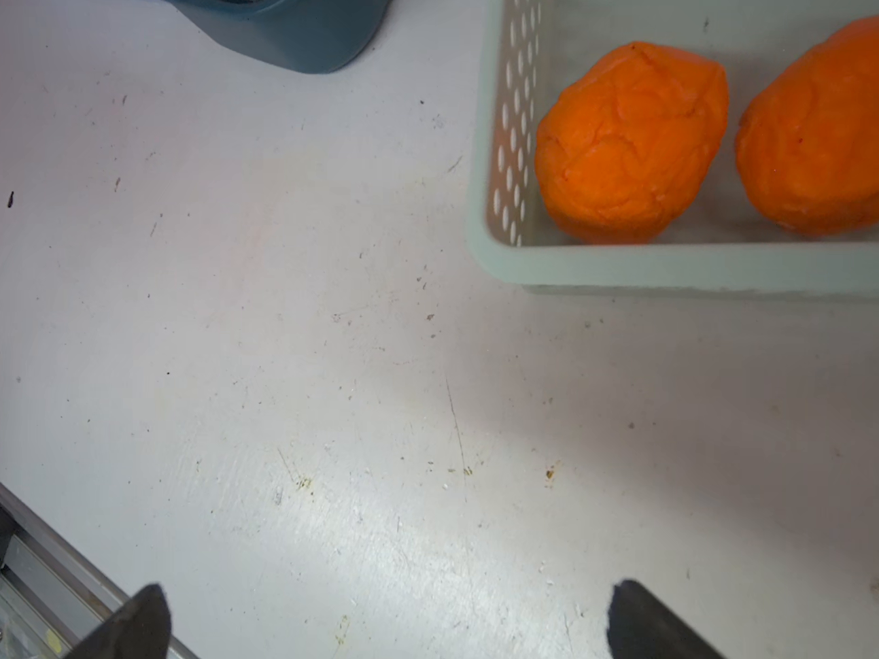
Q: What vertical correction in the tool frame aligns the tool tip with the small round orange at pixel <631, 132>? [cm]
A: Move 8 centimetres up.
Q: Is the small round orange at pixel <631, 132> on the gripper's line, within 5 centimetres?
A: Nope.
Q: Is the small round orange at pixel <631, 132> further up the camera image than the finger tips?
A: Yep.
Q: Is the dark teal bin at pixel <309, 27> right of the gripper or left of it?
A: Left, as far as I can tell.
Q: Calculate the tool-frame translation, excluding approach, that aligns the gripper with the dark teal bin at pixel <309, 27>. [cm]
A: It's 5 centimetres left and 12 centimetres up in the gripper's frame.
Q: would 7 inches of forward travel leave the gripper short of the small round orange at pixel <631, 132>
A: Nope.
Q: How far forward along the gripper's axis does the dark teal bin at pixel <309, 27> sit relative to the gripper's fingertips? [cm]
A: 22 centimetres forward.
